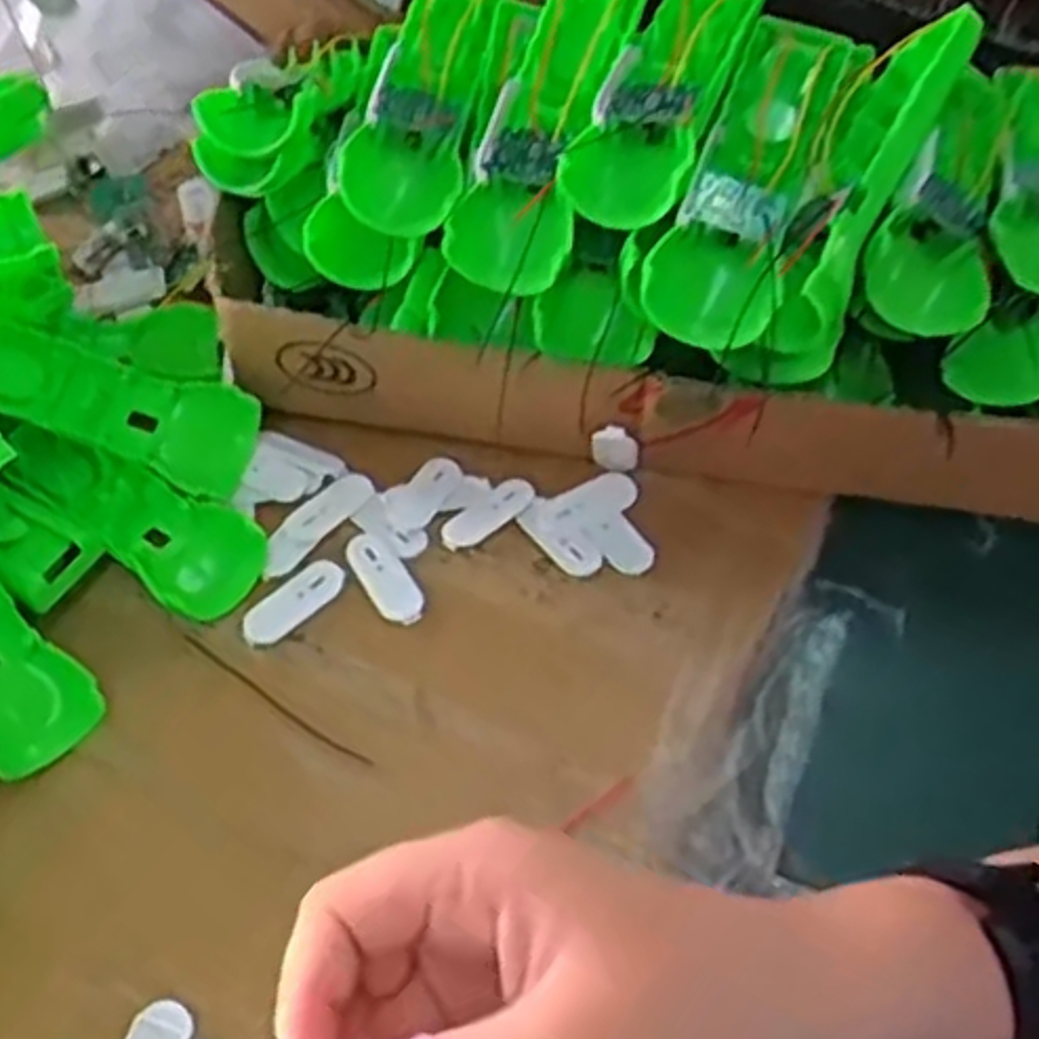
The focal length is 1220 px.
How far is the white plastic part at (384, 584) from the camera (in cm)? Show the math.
Edge pixels: (356, 534), (414, 624)
Physical span ≈ 4.7 cm
Span in pixels = √((414 − 356)² + (624 − 534)²) = 107 px
Distance = focal length × physical span / span in pixels = 1220 × 4.7 / 107 = 53.6 cm
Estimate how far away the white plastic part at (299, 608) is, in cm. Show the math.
Edge pixels: (245, 641), (341, 567)
Physical span ≈ 5.2 cm
Span in pixels = √((341 − 245)² + (641 − 567)²) = 121 px
Distance = focal length × physical span / span in pixels = 1220 × 5.2 / 121 = 52.4 cm
